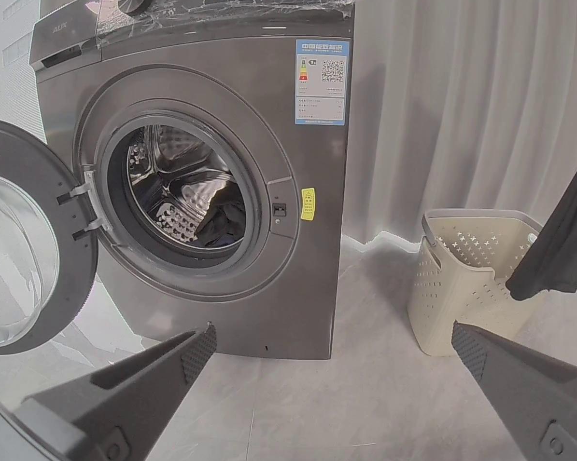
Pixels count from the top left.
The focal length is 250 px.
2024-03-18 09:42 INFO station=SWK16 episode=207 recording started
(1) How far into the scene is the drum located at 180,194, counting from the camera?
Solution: 0.768 m
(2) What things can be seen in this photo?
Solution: An open front-loading washing machine, dark cloth, a cream laundry basket, a pale curtain and two gripper fingers are in view.
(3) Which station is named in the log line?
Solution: The log line names station SWK16.
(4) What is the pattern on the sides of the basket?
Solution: The sides of the basket are perforated with many small holes.
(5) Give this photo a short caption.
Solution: Doing laundry with a gripper
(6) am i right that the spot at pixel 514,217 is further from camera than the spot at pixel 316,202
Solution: yes
